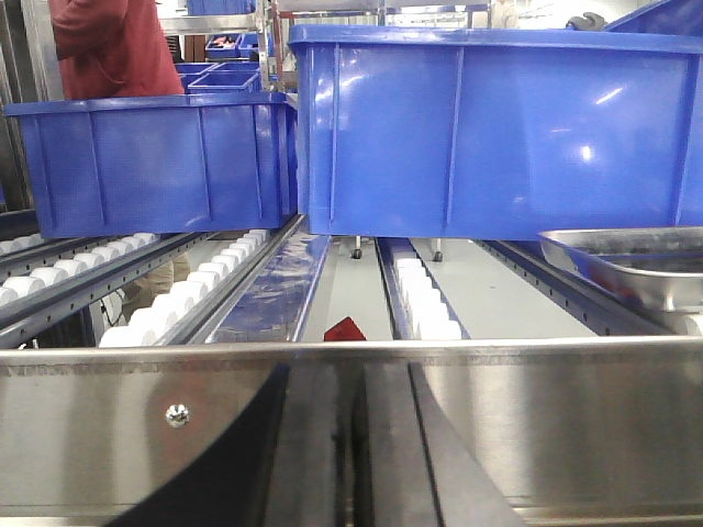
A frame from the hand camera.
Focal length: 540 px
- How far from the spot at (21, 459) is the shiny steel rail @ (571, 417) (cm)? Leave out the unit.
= 22
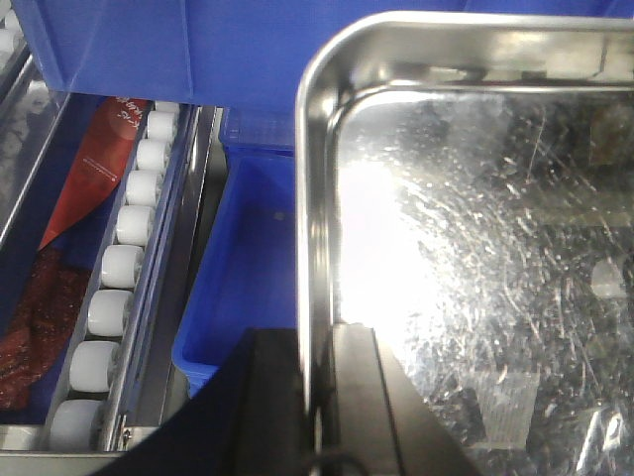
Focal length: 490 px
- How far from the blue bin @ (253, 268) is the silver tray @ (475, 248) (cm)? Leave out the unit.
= 70
